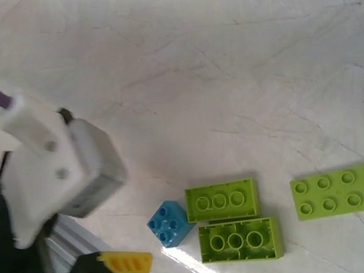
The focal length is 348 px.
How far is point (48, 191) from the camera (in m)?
0.19
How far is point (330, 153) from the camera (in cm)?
26.1
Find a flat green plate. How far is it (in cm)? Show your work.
Position in the image: (344, 188)
Opposite edges: (338, 168), (347, 212)
Size in the image = √((347 - 338)² + (212 - 168)²) = 45 px
Actual size ≈ 3.2 cm
Depth = focal length · actual size / size in the image = 348 · 3.2 / 45 = 24.7 cm
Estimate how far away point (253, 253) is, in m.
0.27
